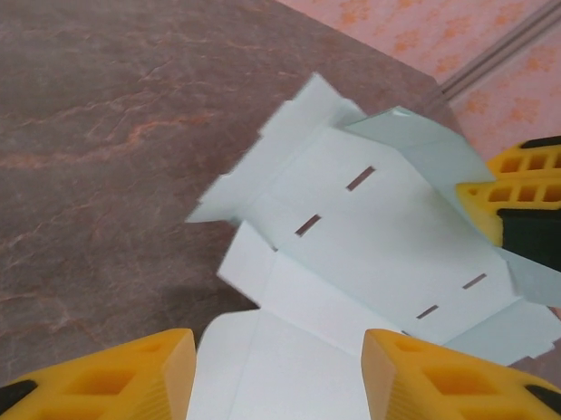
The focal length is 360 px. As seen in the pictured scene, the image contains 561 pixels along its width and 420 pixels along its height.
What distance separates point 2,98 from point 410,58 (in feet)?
2.218

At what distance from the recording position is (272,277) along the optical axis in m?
0.239

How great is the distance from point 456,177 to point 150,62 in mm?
266

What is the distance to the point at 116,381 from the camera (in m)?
0.071

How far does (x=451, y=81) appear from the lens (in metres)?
0.780

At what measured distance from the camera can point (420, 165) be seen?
0.208m

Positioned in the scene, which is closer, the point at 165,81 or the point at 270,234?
the point at 270,234

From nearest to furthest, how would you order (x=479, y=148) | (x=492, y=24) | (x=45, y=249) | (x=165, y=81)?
(x=45, y=249)
(x=165, y=81)
(x=492, y=24)
(x=479, y=148)

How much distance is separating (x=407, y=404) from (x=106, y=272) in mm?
198

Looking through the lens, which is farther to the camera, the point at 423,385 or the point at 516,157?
the point at 516,157

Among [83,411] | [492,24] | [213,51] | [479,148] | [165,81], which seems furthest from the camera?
[479,148]

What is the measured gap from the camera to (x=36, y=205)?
8.20 inches

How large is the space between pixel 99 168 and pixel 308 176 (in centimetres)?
14.5

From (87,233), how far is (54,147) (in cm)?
6.4

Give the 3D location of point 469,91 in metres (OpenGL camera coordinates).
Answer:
(0.408, 0.256, -0.776)

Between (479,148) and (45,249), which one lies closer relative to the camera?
(45,249)

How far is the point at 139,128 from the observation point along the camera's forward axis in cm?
27.5

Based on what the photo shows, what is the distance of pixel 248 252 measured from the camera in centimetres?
21.9

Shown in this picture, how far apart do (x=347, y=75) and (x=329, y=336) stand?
0.398 meters

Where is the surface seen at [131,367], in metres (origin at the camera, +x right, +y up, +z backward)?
(-0.030, -0.031, -0.070)

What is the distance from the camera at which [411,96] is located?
0.643 m

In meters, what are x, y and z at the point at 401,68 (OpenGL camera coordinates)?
(0.230, 0.268, -0.678)

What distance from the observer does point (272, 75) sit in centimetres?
41.5
